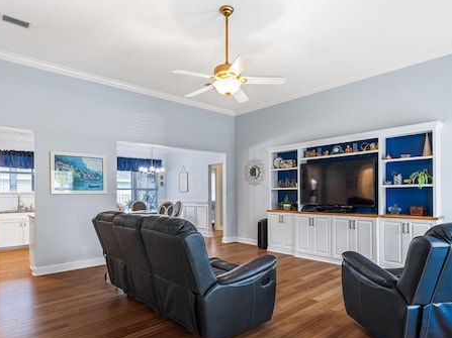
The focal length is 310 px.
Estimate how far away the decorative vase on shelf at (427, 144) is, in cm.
459.8
